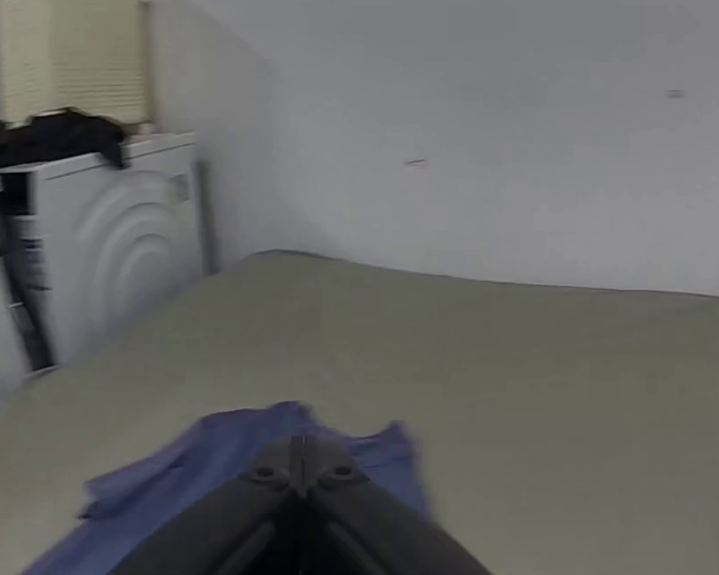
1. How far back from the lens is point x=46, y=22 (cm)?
91.8 cm from the camera.
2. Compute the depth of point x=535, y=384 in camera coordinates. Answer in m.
It's 0.738 m away.
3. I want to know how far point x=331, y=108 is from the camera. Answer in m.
Around 1.238 m.
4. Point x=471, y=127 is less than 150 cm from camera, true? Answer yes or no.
yes
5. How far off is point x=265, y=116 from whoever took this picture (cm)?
It's 130.6 cm away.
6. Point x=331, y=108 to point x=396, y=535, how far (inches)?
~49.9 in
